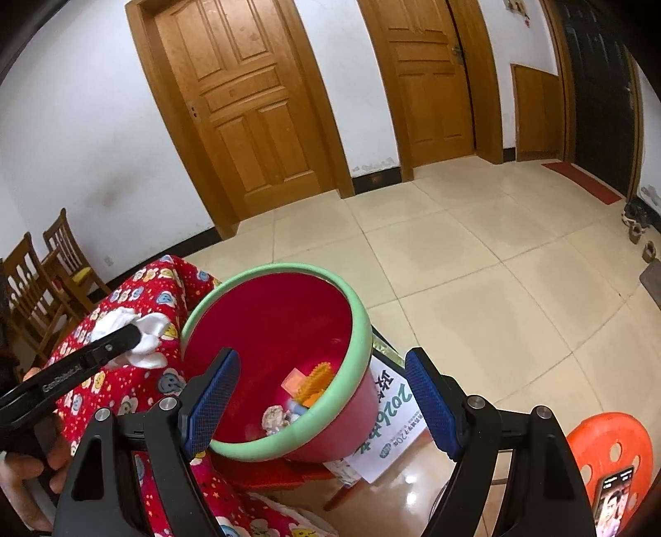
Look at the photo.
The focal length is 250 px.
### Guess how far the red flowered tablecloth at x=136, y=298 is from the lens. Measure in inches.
14 in

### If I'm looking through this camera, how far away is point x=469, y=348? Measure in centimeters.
69 cm

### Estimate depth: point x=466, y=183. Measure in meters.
1.43 m

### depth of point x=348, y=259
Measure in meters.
1.17 m

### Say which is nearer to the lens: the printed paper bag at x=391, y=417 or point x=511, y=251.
the printed paper bag at x=391, y=417

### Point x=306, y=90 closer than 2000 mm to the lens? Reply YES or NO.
YES

